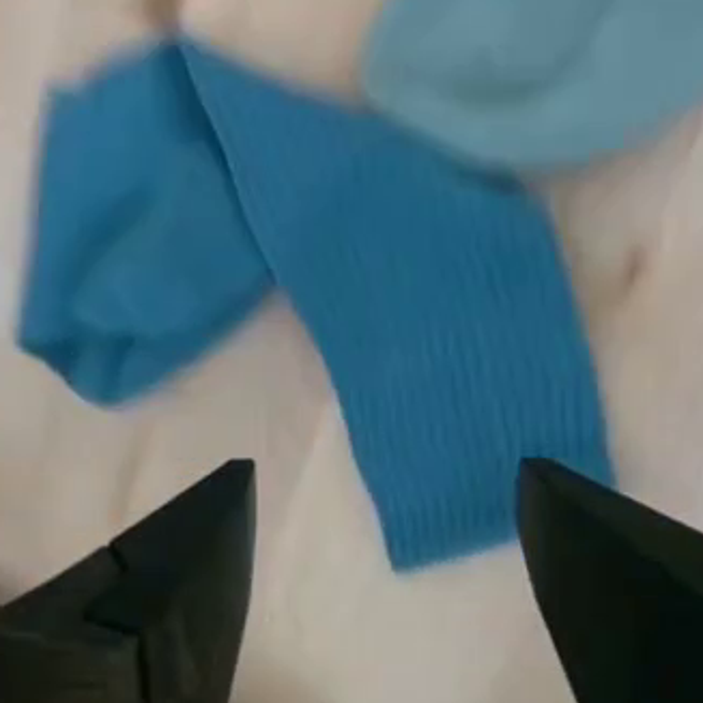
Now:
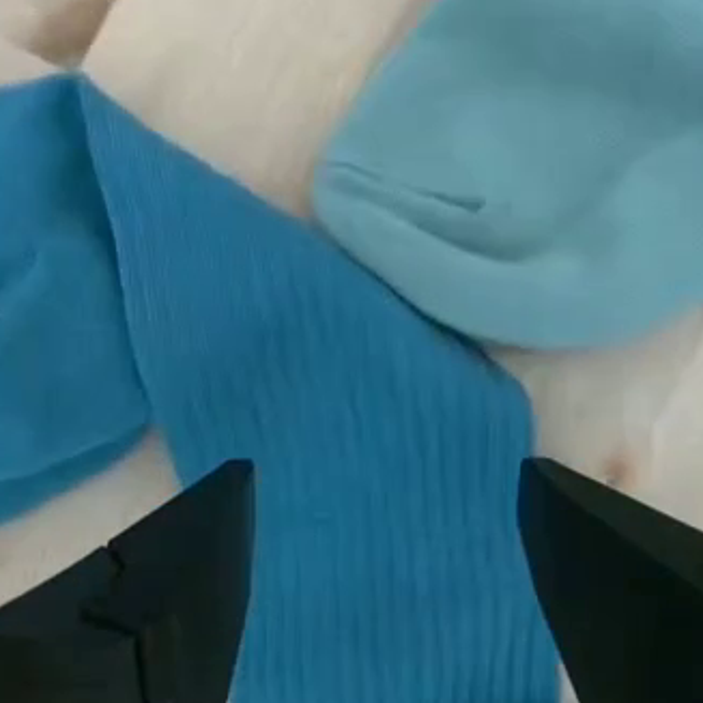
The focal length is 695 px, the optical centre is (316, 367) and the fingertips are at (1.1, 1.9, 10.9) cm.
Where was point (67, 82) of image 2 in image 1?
[173, 49]
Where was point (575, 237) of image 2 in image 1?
[568, 71]
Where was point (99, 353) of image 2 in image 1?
[225, 231]
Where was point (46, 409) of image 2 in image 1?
[197, 278]
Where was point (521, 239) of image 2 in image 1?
[525, 82]
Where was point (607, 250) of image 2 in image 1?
[596, 76]
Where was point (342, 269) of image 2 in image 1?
[390, 141]
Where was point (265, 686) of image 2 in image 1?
[378, 447]
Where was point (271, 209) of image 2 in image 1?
[332, 108]
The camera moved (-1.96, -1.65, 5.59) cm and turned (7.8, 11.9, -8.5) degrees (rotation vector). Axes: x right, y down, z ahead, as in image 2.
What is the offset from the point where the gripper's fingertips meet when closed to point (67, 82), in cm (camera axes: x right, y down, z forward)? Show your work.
Match in image 1: (173, 49)
Lens distortion: small, but the point shifts too little to triangulate reliably
Depth by eye ~ 16.1 cm
Right of the camera = (x - centre x) * depth / focal length = (67 - 316) * 16.1 / 695 = -5.8 cm
Down from the camera = (y - centre y) * depth / focal length = (82 - 367) * 16.1 / 695 = -6.6 cm
Offset = (right, down, depth) - fingertips = (-5.8, -6.6, 16.1) - (1.1, 1.9, 10.9) = (-6.9, -8.5, 5.2) cm
Between the fingers? no
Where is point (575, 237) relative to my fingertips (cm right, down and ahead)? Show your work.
Match in image 1: (568, 71)
Lens distortion: small
With the camera's turn undone = (568, 71) rotated by (-7.8, -11.9, 8.5) degrees = (437, 216)
Parallax in x = 437 - 575 = -138 px
Pixels from centre = 437 - 316 = 121 px
Depth = (focal length * move right - pixels from centre * move ahead) / parallax = (695 * (-1.96) - 121 * 5.59) / (-138) = (-1362.2 - 676.39) / (-138) = -2038.59 / (-138) = 14.8 cm
Right of the camera = (x - centre x) * depth / focal length = (575 - 316) * 14.8 / 695 = 5.5 cm
Down from the camera = (y - centre y) * depth / focal length = (237 - 367) * 14.8 / 695 = -2.8 cm
Offset = (right, down, depth) - fingertips = (5.5, -2.8, 14.8) - (1.1, 1.9, 10.9) = (4.4, -4.7, 3.9) cm
Between the fingers? no
